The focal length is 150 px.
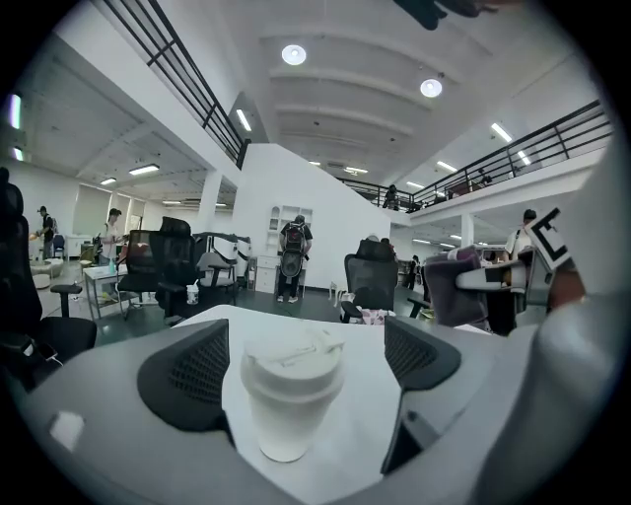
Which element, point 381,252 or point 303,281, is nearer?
point 381,252

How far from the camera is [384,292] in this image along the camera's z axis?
1.184 m

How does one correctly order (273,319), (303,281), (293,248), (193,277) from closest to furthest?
(273,319)
(193,277)
(293,248)
(303,281)

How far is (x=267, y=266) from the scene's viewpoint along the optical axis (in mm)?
2860

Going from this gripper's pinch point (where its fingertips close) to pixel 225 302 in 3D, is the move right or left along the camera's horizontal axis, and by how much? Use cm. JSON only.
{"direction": "left", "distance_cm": 80.5}

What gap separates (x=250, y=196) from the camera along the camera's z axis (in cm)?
332.5

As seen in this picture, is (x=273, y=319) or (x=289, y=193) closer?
(x=273, y=319)

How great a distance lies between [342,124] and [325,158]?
2251 millimetres

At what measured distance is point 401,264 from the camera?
614.9 centimetres

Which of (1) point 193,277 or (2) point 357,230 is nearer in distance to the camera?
(1) point 193,277

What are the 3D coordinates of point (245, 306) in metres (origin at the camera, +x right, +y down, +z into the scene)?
(-1.010, 0.865, 2.072)

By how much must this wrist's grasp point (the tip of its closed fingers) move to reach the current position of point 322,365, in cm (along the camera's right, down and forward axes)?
(0.1, 3.3, -1.7)

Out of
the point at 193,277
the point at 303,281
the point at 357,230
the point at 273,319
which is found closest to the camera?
the point at 273,319

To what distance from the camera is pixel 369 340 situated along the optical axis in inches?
16.81

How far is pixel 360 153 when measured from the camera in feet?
20.984

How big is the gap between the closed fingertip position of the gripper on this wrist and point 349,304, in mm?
927

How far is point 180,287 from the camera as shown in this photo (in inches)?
31.99

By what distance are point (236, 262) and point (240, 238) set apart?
67.2 cm

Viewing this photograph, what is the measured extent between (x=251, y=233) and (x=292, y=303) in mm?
1826

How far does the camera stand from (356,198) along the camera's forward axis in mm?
3514

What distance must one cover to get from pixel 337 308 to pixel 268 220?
7.756 ft

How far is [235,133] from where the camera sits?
2.908 metres

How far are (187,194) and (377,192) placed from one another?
745.4 cm

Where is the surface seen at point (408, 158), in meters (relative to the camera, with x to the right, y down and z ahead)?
(4.403, -4.140, 5.395)

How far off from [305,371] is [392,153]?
8.436m

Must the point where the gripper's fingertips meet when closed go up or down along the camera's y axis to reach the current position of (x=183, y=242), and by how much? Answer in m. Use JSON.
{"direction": "up", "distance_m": 0.127}

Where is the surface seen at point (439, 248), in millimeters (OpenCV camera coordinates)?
(6642, -77, 6327)
